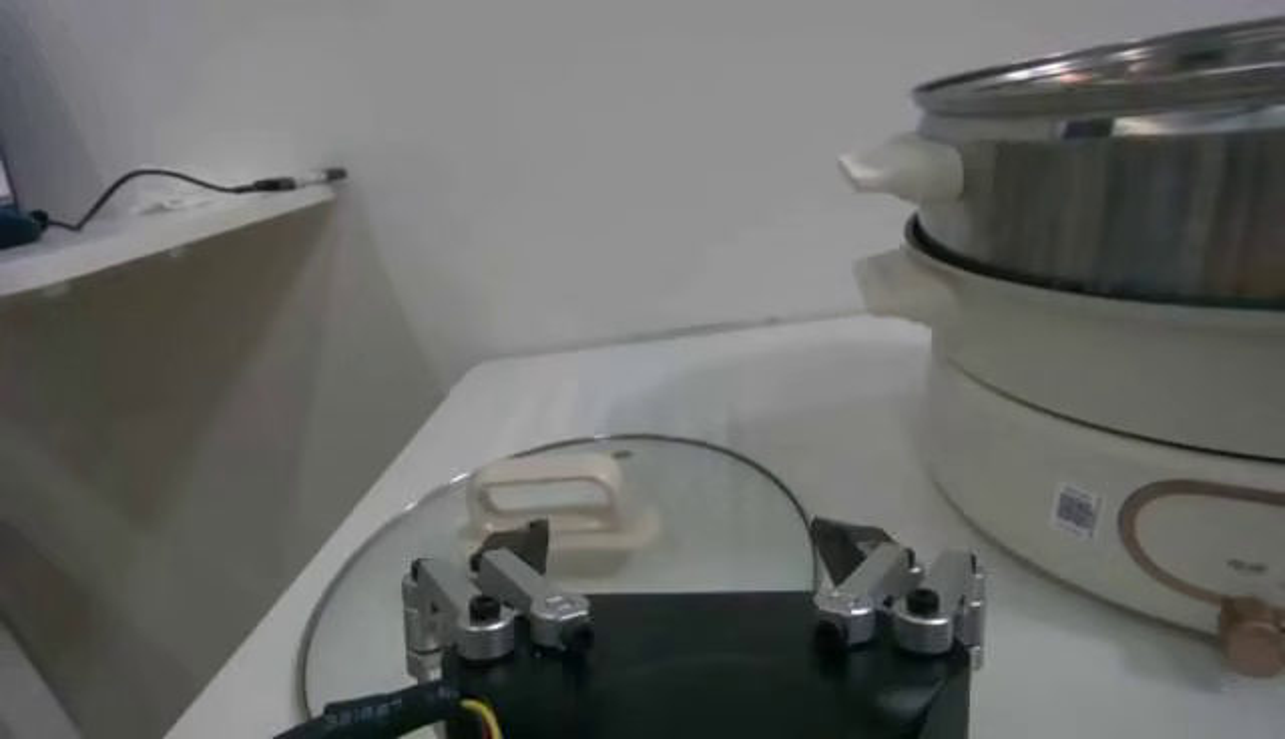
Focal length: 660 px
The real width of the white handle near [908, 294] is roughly 1.5 inches.
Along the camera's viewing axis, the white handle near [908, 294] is 12.5 inches out.
